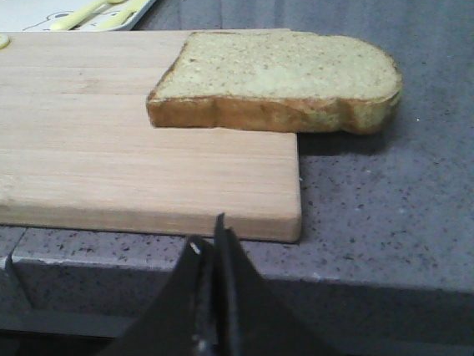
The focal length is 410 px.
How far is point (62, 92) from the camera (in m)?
0.290
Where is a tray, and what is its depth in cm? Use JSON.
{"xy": [29, 9], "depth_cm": 52.4}
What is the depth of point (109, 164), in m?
0.216
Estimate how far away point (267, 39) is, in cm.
30.1
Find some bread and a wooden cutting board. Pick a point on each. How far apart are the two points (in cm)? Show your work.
Bread: at (279, 80), depth ≈ 24.5 cm
Wooden cutting board: at (50, 143), depth ≈ 23.6 cm
Difference in the image plane ≈ 13.8 cm
Depth difference = 24.5 − 23.6 = 0.9 cm
Straight-line distance = √(difference in the image plane² + depth difference²) = √(13.8² + 0.9²) = 13.8 cm
